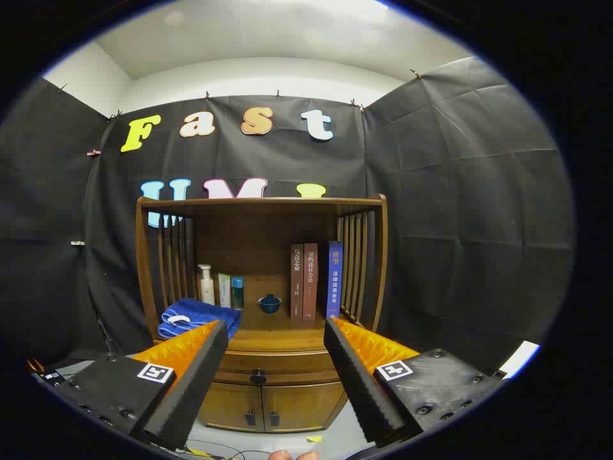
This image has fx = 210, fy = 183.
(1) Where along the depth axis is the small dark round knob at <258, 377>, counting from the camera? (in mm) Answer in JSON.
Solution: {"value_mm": 343}
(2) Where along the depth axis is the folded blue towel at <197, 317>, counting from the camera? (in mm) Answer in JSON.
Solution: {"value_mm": 424}
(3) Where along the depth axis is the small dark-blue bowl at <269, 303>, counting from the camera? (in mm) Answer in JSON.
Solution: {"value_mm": 615}
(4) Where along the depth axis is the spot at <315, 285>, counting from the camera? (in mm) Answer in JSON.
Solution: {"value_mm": 591}
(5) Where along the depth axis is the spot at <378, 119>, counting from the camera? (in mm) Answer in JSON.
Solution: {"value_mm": 1154}
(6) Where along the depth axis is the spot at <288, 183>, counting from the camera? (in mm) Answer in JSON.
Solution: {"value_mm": 1112}
